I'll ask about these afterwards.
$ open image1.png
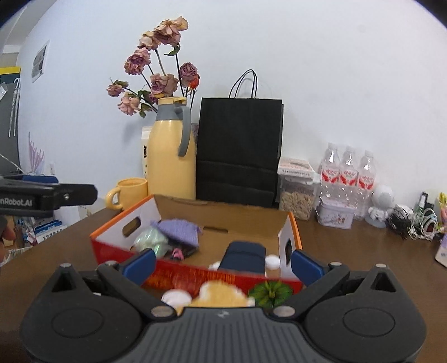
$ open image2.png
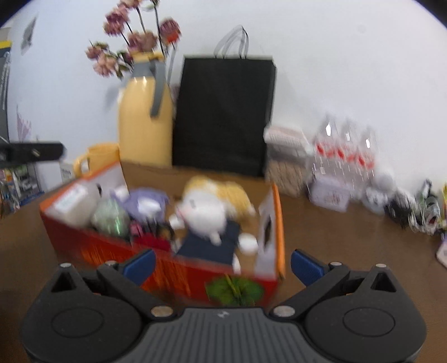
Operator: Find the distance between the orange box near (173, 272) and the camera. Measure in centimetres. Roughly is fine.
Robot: Close to 19 centimetres.
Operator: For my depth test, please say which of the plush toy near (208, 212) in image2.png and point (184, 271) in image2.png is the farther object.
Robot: I'd go with the plush toy near (208, 212) in image2.png.
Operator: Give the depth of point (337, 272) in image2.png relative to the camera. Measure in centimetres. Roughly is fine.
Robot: That's 8 centimetres.
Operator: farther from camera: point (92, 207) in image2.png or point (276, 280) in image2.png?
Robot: Farther: point (92, 207) in image2.png
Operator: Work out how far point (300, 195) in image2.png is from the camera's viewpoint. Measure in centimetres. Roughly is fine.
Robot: Somewhere near 51 centimetres.
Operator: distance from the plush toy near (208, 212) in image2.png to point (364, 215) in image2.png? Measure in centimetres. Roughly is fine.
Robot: Around 44 centimetres.
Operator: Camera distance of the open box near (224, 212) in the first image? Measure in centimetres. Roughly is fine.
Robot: Around 46 centimetres.
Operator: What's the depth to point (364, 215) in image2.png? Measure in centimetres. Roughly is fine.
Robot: Around 46 centimetres.
